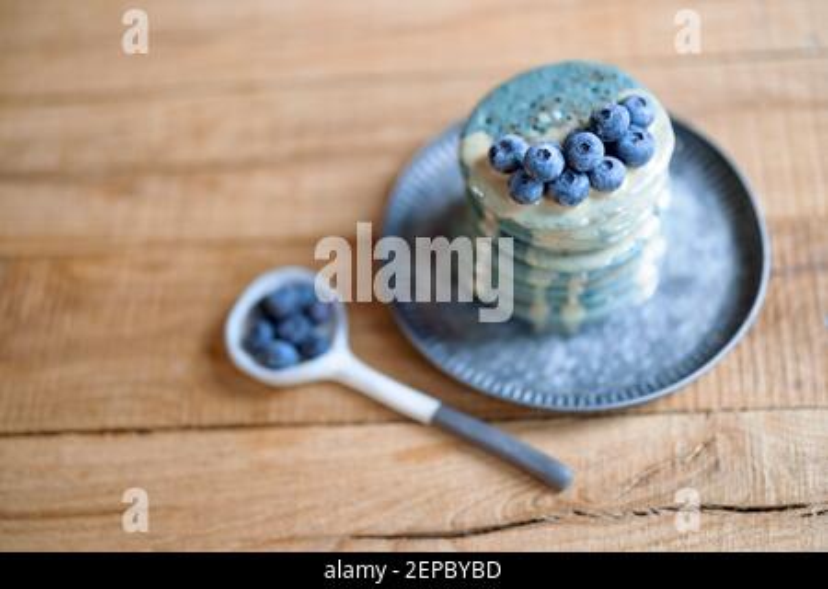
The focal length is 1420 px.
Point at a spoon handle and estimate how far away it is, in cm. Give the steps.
Pixel: (453, 422)
Endpoints: (343, 369), (571, 481)
Size in pixels = sqrt((571 - 343)**2 + (481 - 369)**2) = 254 px
Real size ~ 13.1 cm
Distance = focal length * real size / size in pixels = 1420 * 13.1 / 254 = 73.2 cm
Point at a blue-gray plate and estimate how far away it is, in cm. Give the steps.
Pixel: (622, 341)
Endpoints: (394, 311), (766, 275)
Size in pixels = sqrt((766 - 394)**2 + (311 - 275)**2) = 374 px
Real size ~ 19.7 cm
Distance = focal length * real size / size in pixels = 1420 * 19.7 / 374 = 74.8 cm
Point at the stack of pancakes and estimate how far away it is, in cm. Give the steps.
Pixel: (558, 234)
Endpoints: (543, 67), (587, 323)
Size in pixels = sqrt((587 - 543)**2 + (323 - 67)**2) = 260 px
Real size ~ 12.6 cm
Distance = focal length * real size / size in pixels = 1420 * 12.6 / 260 = 68.8 cm
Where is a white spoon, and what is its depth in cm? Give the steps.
Pixel: (376, 381)
Endpoints: (232, 308), (571, 481)
Size in pixels = sqrt((571 - 232)**2 + (481 - 308)**2) = 381 px
Real size ~ 19.9 cm
Distance = focal length * real size / size in pixels = 1420 * 19.9 / 381 = 74.2 cm
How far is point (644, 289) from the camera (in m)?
0.744
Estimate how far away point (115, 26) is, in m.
0.895
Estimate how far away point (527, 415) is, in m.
0.738
